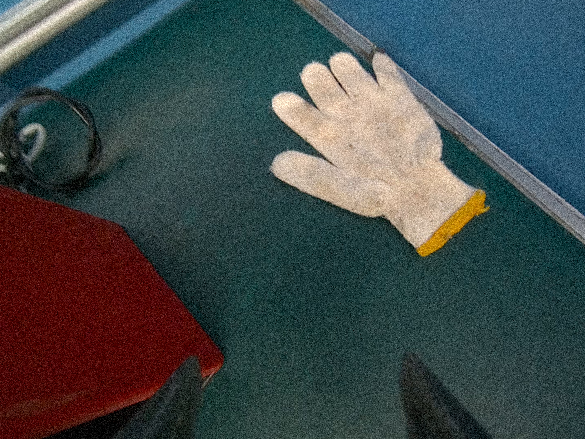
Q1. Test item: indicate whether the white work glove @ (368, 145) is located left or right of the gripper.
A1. right

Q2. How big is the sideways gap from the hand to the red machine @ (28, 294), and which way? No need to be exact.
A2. 135 mm to the left

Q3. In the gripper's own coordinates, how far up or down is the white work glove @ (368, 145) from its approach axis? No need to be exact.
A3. 35 mm up

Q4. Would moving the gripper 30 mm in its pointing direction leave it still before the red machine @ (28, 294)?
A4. yes

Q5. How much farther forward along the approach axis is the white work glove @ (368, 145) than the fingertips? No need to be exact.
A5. about 213 mm

